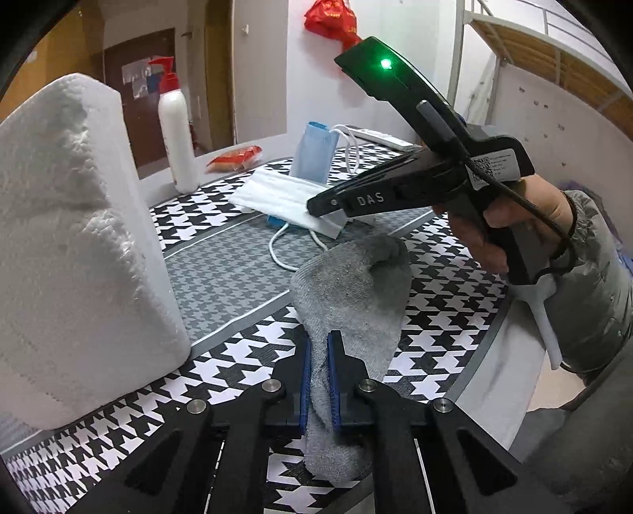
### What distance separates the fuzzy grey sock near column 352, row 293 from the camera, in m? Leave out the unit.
0.150

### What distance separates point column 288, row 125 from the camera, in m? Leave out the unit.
1.201

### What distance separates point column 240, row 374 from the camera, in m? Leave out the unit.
0.131

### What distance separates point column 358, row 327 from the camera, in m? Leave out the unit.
0.140

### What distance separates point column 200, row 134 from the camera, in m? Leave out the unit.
2.554

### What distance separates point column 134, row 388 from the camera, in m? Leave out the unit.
0.108

